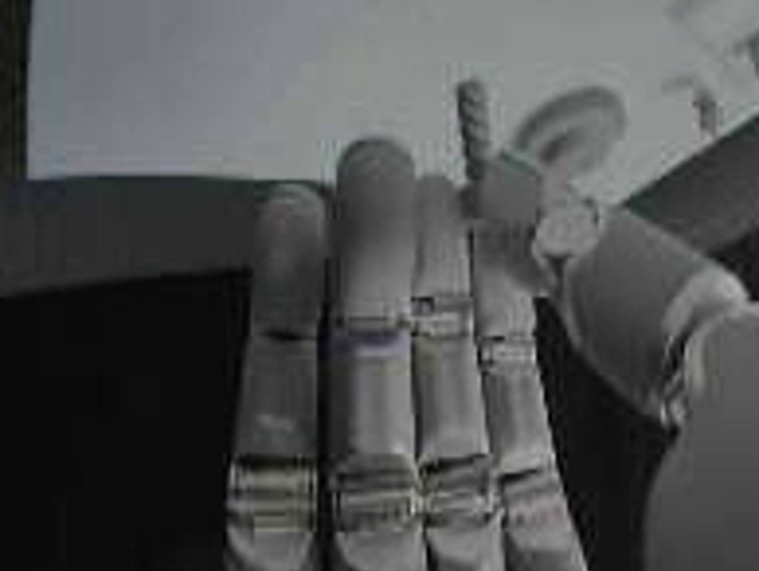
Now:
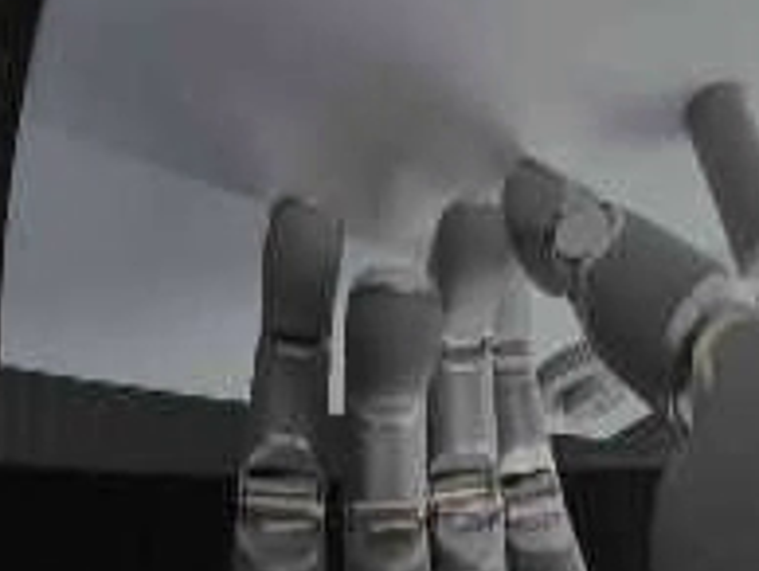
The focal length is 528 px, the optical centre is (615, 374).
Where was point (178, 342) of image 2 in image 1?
[184, 120]
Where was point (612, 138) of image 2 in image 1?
out of view
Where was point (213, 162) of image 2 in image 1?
out of view
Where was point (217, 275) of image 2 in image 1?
[214, 43]
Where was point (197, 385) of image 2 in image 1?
[205, 164]
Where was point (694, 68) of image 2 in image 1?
out of view
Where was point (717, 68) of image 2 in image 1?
out of view
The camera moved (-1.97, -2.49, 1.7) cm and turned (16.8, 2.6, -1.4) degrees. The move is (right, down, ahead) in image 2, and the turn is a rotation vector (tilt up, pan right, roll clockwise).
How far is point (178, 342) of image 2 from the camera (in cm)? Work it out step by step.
Match in image 1: (184, 120)
Lens distortion: too large to triangulate
Depth ≈ 13.4 cm
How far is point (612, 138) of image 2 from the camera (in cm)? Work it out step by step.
Match in image 1: out of view, so can't triangulate
Depth ≈ 12.5 cm
